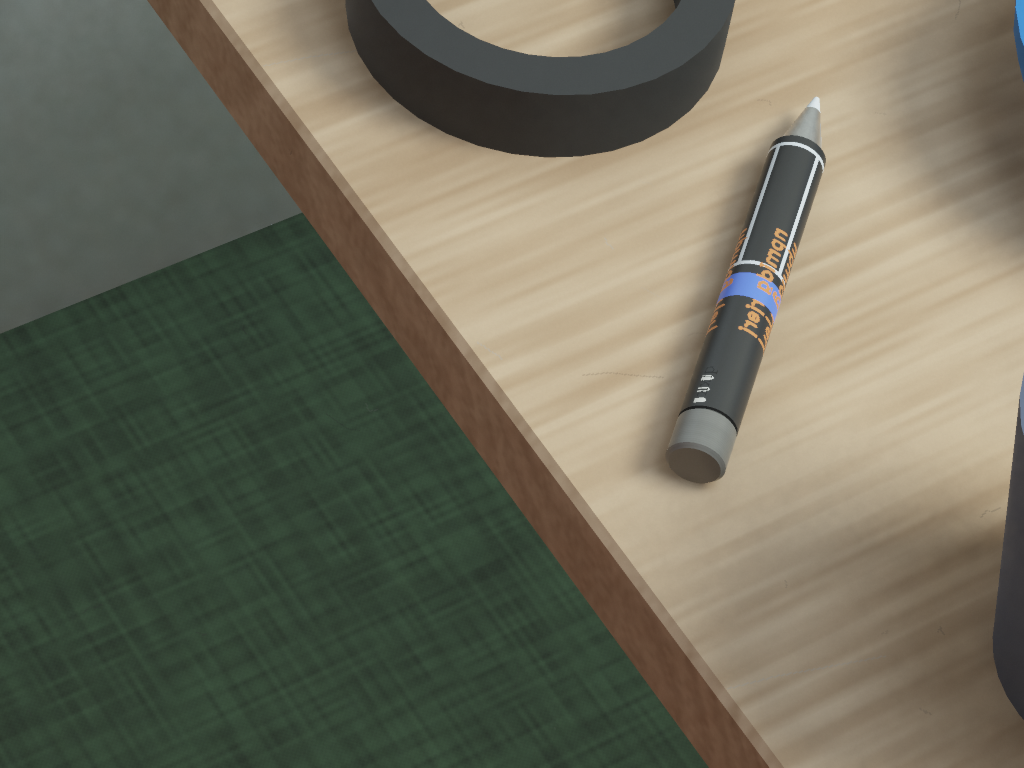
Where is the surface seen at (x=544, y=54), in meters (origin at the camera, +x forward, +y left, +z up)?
(0.941, -0.009, 0.087)

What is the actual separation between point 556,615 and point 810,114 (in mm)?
672

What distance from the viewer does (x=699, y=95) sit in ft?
3.067

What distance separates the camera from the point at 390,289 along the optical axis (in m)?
0.904

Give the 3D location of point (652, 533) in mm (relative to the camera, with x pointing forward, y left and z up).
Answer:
(851, -33, -36)

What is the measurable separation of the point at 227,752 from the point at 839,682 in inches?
28.07

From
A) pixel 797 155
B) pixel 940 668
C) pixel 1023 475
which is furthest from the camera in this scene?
pixel 797 155

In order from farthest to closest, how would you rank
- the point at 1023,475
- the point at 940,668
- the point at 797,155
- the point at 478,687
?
the point at 478,687, the point at 797,155, the point at 940,668, the point at 1023,475

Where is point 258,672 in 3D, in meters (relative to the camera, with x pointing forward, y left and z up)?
(1.536, 0.109, -0.124)

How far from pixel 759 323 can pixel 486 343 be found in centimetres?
6.7

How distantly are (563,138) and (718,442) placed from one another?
0.105 meters

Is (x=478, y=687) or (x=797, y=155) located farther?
(x=478, y=687)

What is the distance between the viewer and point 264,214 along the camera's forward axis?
1679mm

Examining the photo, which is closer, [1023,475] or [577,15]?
[1023,475]

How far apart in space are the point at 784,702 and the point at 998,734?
5.0 centimetres

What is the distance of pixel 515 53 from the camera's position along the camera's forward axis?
2.977 feet

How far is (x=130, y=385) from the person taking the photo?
1.622 meters

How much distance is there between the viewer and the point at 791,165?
2.975ft

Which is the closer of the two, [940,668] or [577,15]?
[940,668]

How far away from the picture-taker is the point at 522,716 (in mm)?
1537

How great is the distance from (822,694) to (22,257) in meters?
0.833

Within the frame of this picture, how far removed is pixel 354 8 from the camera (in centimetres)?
92.9

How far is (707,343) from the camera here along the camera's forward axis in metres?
0.873
